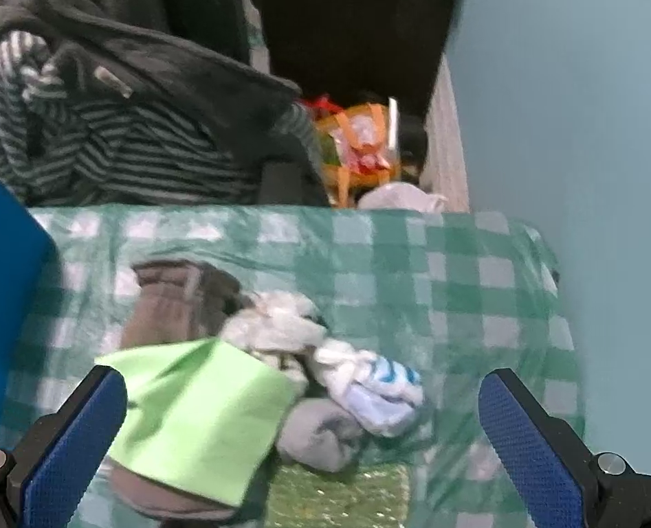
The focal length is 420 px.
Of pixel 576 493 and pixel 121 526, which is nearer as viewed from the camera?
pixel 576 493

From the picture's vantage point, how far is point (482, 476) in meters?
0.296

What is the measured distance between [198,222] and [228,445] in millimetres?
220

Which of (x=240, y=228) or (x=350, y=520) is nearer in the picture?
(x=350, y=520)

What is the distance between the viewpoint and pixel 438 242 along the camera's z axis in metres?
0.396

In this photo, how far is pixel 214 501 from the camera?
26.9cm

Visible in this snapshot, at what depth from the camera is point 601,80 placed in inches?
12.43

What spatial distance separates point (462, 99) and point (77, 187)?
2.549ft

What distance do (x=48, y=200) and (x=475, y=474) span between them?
0.700 metres

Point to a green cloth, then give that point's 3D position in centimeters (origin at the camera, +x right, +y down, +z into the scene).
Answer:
[196,421], at (-8.9, 11.1, 27.4)

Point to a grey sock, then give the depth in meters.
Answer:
[320, 434], 0.268 meters

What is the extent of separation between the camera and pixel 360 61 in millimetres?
1043

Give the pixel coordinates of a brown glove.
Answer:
(176, 304)

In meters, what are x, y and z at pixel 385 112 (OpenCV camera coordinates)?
(0.140, -0.347, 0.928)

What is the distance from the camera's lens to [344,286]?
14.72 inches

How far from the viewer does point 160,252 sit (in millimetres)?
386

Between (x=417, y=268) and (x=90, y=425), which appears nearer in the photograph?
(x=90, y=425)

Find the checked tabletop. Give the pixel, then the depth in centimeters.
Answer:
(458, 249), 39.3 centimeters

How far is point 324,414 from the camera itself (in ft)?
0.911

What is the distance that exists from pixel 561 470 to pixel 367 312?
0.297 m

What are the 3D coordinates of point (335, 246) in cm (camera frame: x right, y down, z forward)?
(0.9, -1.6, 39.3)
